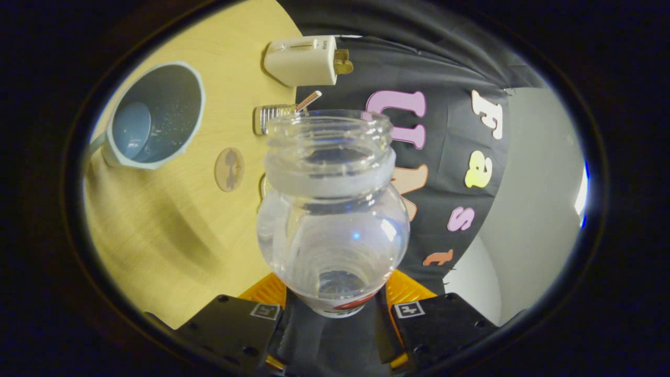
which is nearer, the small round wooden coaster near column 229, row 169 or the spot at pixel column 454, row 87 the small round wooden coaster near column 229, row 169
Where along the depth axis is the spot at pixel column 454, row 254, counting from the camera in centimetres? 101.3 cm
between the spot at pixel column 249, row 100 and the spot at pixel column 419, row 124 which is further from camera the spot at pixel column 419, row 124
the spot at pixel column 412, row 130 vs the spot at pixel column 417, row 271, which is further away the spot at pixel column 417, row 271
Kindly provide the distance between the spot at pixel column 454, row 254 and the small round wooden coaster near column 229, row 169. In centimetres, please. 142.6 cm
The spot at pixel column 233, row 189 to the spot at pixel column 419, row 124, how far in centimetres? 82.4 cm
